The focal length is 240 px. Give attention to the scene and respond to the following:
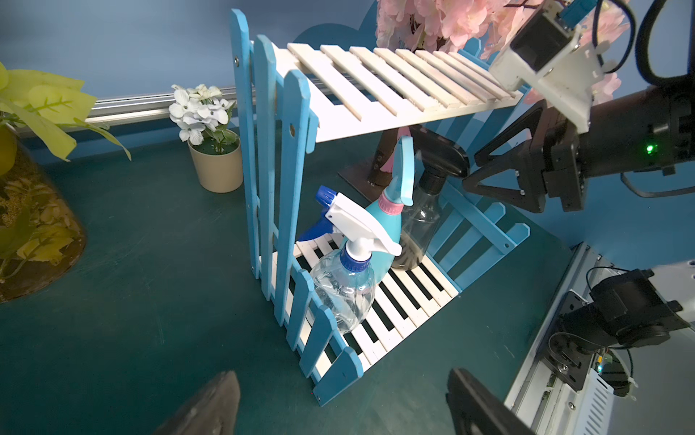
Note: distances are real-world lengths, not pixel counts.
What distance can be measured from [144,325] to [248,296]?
0.382 feet

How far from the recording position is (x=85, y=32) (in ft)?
1.17

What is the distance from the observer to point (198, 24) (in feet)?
1.39

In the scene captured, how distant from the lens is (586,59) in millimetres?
179

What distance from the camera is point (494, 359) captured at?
36.8 cm

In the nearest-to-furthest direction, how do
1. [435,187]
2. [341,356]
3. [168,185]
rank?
[341,356], [435,187], [168,185]

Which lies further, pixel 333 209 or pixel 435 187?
pixel 435 187

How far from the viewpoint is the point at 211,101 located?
36.4cm

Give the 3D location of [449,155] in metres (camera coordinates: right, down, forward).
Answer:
(0.128, -0.079, 0.294)

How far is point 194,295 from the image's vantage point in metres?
0.32

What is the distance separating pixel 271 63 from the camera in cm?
13.6

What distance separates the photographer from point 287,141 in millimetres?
143

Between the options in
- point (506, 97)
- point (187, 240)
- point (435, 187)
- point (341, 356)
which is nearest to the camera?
point (341, 356)

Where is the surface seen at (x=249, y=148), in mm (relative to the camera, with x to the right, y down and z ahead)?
(-82, -62, 210)

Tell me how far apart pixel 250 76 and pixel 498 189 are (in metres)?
0.26

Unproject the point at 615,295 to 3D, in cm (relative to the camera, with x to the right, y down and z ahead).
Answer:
(38.8, 9.4, 34.6)

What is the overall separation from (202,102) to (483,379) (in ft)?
1.82

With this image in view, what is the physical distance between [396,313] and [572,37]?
326mm

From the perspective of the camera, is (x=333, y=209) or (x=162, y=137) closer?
(x=333, y=209)

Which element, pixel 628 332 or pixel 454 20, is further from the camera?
pixel 628 332

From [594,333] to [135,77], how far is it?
2.783ft

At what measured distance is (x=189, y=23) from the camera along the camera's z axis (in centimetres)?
41.8

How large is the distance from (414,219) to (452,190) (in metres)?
0.08
